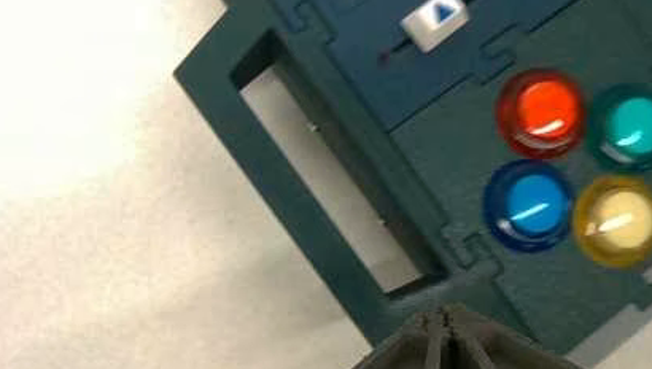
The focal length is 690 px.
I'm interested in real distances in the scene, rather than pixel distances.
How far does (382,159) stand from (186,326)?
132 millimetres

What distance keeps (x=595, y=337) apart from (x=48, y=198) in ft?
0.781

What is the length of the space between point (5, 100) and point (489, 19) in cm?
21.5

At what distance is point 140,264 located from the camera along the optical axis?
12.47 inches

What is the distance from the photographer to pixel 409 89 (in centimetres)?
24.2

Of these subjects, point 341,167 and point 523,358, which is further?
point 341,167

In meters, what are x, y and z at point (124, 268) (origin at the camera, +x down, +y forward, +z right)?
(0.038, 0.316, -0.088)

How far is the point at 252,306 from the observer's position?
1.037ft

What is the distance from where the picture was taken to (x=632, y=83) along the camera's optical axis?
24.3 cm

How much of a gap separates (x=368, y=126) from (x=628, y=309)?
114 millimetres

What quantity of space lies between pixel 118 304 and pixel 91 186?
0.177 ft

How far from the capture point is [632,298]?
0.236 meters

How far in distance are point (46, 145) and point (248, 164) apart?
127mm

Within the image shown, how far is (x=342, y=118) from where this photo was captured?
9.51 inches

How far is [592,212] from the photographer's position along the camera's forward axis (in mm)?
234

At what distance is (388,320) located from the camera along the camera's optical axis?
234mm

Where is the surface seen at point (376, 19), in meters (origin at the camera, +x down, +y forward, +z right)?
(-0.058, 0.244, 0.018)

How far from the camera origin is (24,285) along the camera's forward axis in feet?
1.032

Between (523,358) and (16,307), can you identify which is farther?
(16,307)

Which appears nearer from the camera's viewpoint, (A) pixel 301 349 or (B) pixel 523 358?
(B) pixel 523 358

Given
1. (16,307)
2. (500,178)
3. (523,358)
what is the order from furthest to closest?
1. (16,307)
2. (500,178)
3. (523,358)

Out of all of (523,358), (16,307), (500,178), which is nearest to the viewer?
(523,358)

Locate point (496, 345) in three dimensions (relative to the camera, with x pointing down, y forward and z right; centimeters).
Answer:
(2.6, 10.9, 2.8)
